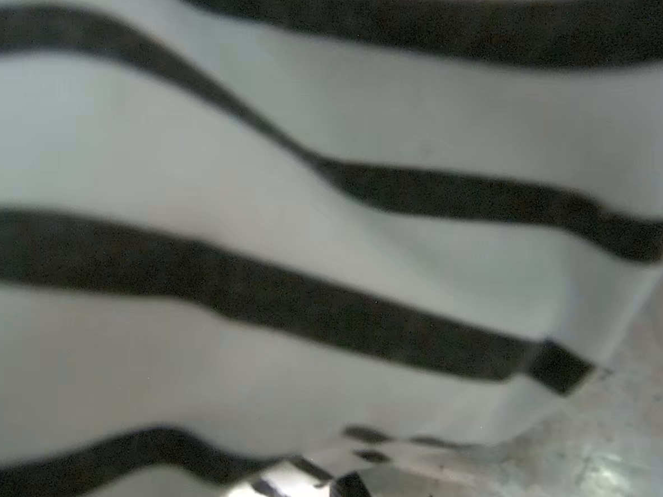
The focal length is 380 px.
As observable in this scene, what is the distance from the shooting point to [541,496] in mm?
82

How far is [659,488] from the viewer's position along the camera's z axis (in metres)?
0.076

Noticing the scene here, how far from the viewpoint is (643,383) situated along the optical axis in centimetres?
7.2

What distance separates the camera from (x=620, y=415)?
74 mm

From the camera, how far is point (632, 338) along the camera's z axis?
0.236ft
